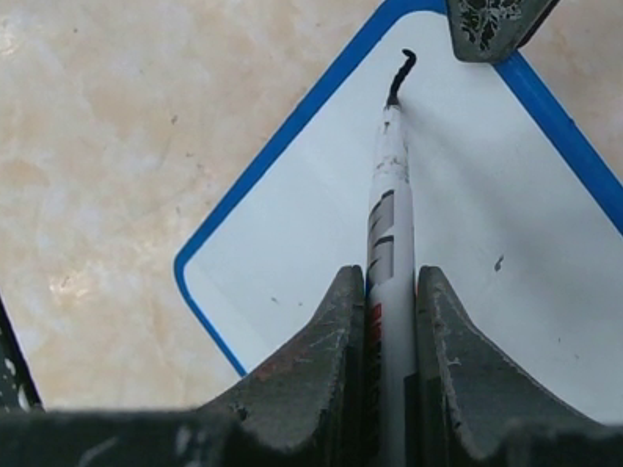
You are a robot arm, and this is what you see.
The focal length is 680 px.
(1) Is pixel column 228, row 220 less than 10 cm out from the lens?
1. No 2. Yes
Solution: 1.
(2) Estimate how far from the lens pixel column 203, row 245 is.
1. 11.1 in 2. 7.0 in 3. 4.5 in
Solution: 1.
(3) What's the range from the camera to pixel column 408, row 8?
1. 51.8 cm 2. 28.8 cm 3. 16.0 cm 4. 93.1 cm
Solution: 3.
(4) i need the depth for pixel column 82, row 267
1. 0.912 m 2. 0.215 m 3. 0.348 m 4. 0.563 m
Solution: 3.
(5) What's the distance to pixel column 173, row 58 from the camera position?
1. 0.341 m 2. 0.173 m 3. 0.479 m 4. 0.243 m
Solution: 1.
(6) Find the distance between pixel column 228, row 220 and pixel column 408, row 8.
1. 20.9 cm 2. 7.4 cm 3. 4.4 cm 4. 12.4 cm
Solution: 4.
